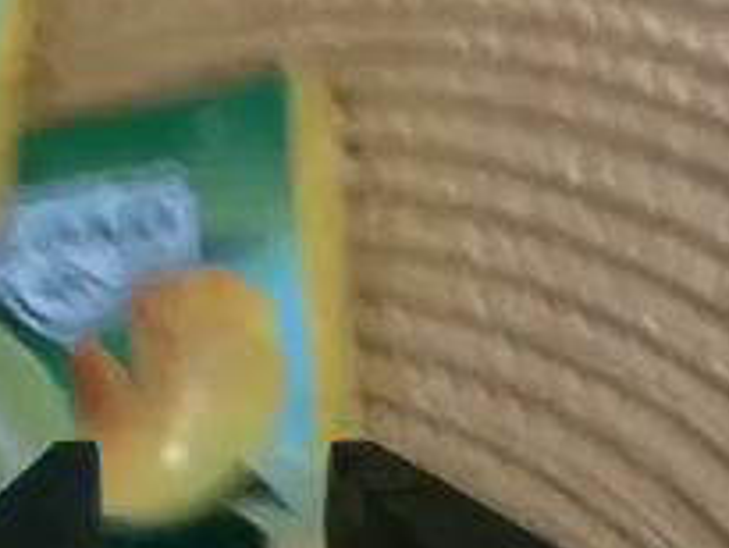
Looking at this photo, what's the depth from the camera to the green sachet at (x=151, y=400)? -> About 5.0in.
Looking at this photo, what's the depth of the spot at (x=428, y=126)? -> About 5.0in.
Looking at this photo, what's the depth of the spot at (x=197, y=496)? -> About 4.9in.
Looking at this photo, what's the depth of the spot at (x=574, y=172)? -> About 4.8in.
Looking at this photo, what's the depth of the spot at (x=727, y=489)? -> About 4.4in.
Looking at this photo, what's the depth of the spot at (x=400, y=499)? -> About 3.7in.
